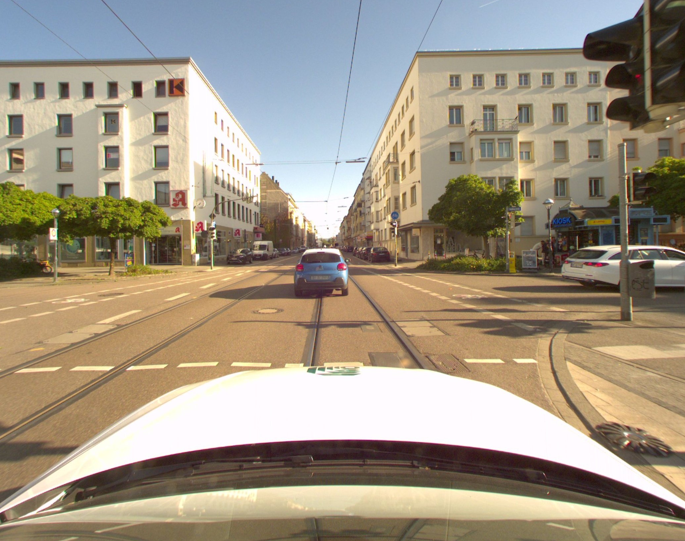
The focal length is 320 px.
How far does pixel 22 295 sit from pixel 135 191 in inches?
695

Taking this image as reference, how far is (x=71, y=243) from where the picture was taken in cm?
2249

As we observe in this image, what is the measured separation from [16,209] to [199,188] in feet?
43.8

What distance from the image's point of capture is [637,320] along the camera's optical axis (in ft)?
21.8

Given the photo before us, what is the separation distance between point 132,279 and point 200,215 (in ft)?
41.7

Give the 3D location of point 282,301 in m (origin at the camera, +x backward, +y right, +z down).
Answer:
(-9.25, -1.74, 0.85)

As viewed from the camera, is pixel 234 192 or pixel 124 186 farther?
pixel 234 192

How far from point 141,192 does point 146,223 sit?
9.98 metres

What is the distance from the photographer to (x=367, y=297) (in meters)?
10.0

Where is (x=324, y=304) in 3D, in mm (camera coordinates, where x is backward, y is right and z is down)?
(-8926, -513, 897)

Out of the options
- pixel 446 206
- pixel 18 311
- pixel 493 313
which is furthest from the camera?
pixel 446 206

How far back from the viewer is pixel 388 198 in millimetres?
37890

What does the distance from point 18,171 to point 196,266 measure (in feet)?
57.0

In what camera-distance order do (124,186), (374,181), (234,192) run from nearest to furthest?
1. (124,186)
2. (234,192)
3. (374,181)

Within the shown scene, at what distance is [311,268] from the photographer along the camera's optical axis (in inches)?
371

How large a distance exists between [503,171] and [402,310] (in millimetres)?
24336

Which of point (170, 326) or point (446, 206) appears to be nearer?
point (170, 326)

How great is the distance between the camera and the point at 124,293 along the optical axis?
11682 mm

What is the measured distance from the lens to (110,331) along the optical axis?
621cm

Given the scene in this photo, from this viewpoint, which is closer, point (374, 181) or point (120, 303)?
point (120, 303)

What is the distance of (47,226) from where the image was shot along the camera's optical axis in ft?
61.7

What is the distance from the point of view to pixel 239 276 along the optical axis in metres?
17.6

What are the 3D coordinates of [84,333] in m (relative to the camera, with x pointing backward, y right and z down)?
(-6.06, -4.94, 1.18)
